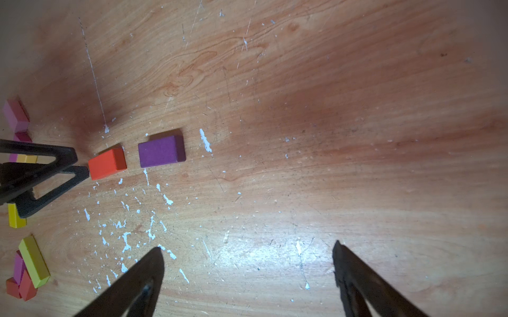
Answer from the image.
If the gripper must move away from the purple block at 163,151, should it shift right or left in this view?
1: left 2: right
2
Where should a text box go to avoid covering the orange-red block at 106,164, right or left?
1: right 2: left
1
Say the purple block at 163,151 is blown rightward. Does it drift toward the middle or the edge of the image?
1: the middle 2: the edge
1
